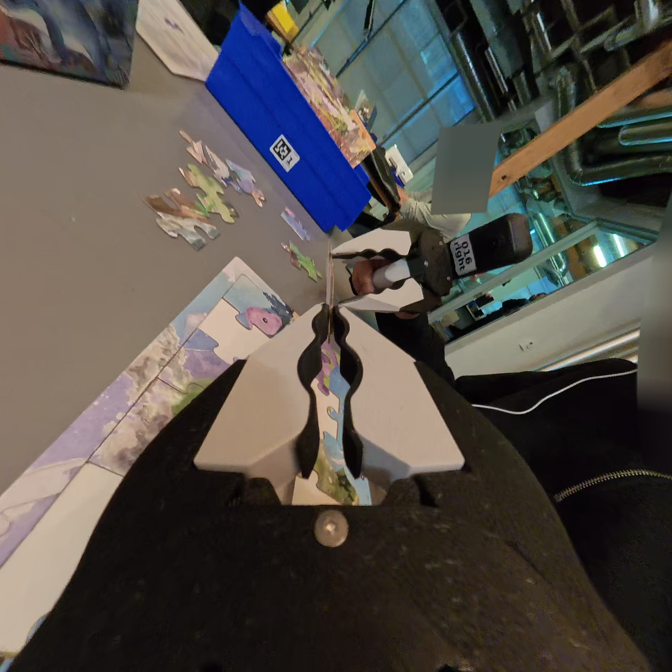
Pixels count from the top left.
the spot at pixel (489, 75) camera depth: 4.45 meters
the spot at pixel (652, 537) depth: 0.21 meters
the spot at pixel (183, 38) z distance from camera: 0.42 meters
the spot at pixel (183, 38)–the spot at pixel (363, 412) distance: 0.63 meters
